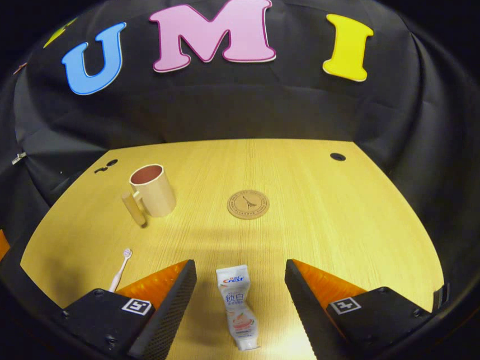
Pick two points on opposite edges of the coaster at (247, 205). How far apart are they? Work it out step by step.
Physical size ≈ 9.2 cm
Opposite edges: (226, 206), (268, 203)
Size in the image = √((268 - 226)² + (206 - 203)²) = 42 px
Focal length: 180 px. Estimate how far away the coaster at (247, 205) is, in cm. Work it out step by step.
Distance from the camera = focal length · physical size / size in the image = 180 · 9.2 / 42 = 39.4 cm
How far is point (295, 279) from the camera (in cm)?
11.1
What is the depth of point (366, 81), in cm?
40.6
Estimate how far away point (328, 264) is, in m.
0.251
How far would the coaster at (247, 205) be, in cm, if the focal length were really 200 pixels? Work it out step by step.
Distance from the camera = focal length · physical size / size in the image = 200 · 9.2 / 42 = 43.8 cm
